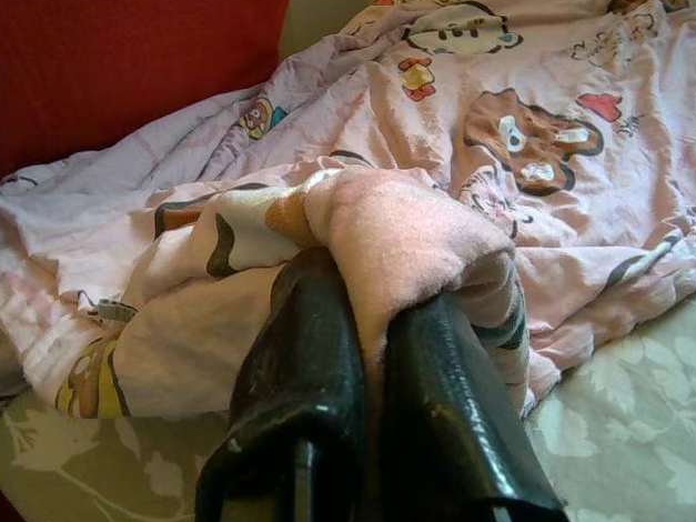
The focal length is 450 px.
lens-to-pixel (587,109) distance ... 0.663 m
distance camera to pixel (625,156) ... 0.593 m
more remote of pixel (477,18) and pixel (381,341) ... Pixel (477,18)
depth reading for pixel (658,151) ... 0.592 m
nearer the camera, pixel (452,77) or pixel (596,417) ... Pixel (596,417)
